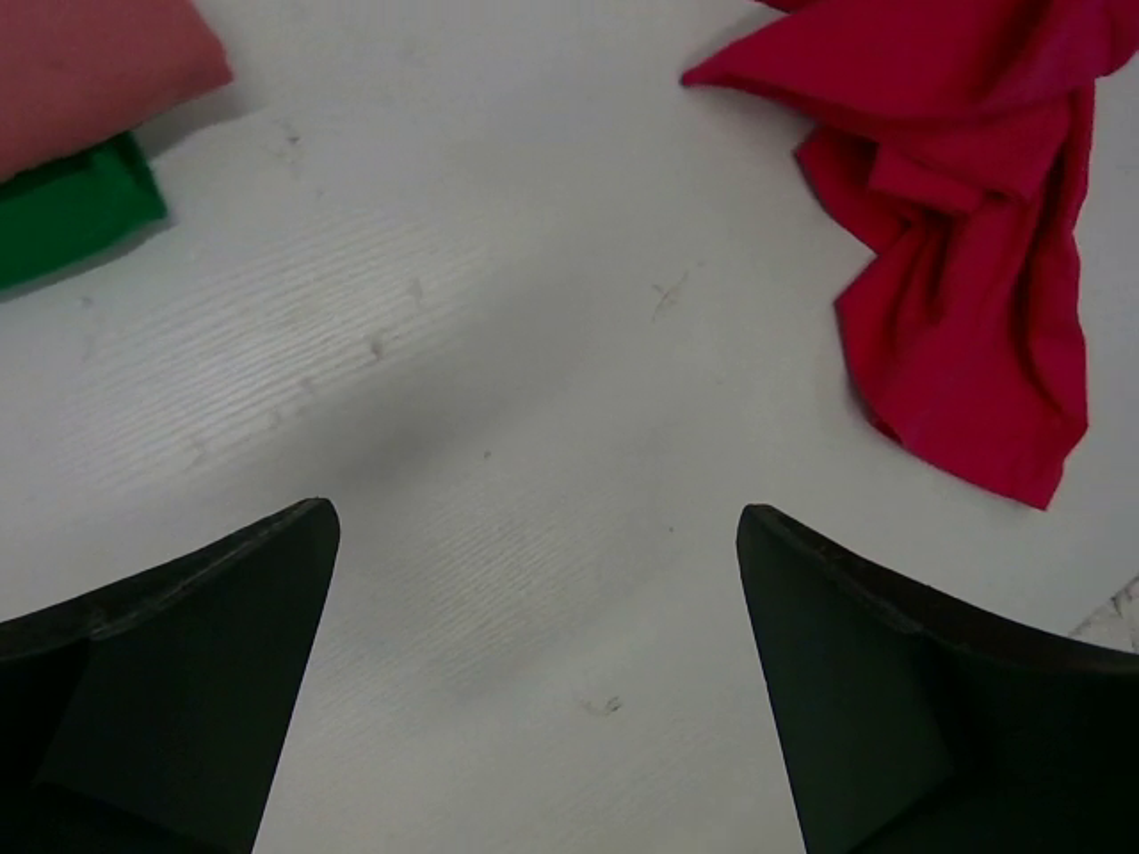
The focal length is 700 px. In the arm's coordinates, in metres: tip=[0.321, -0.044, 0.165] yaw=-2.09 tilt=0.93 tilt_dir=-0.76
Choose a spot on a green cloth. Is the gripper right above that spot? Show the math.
Green cloth: pixel (68, 209)
Where the gripper would land: (442, 480)
Offset right in the image ≈ -0.128 m
Offset up in the image ≈ 0.093 m
Image right, in the arm's axes = (cos(yaw), sin(yaw)) = (cos(-2.09), sin(-2.09)) = (-0.496, -0.868)
Image up, in the arm's axes = (-sin(yaw), cos(yaw)) = (0.868, -0.496)
Move = offset right × image right + offset up × image up = -0.128 × (-0.496, -0.868) + 0.093 × (0.868, -0.496) = (0.144, 0.065) m
Goal = tip + move = (0.321, -0.044) + (0.144, 0.065) = (0.465, 0.021) m
Distance to move = √(0.144² + 0.065²) = 0.158 m
Lined up (within 0.02 m)? 0.158 ≥ 0.02, so no
